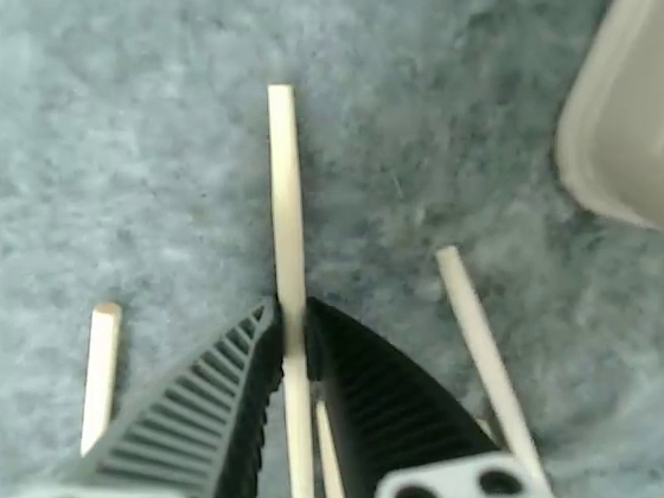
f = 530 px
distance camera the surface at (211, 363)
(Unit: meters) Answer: 0.100
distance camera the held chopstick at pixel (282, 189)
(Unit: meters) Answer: 0.104
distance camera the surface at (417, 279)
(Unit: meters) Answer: 0.114
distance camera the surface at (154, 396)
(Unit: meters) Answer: 0.091
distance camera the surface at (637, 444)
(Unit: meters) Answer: 0.131
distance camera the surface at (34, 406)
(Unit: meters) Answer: 0.128
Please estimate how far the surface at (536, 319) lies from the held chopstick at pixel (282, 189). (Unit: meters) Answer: 0.063
